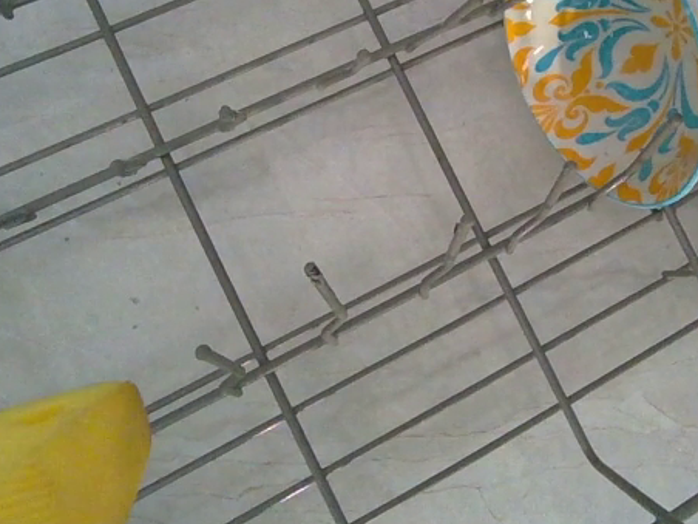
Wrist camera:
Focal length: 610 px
Operator: After spinning the image a full circle, would the orange-yellow bowl at pixel column 632, row 50 lie right or left of centre?
Robot: right
Operator: Which half of a non-mirrored copy of this photo contains the orange-yellow bowl at pixel column 632, row 50, left or right?
Robot: right
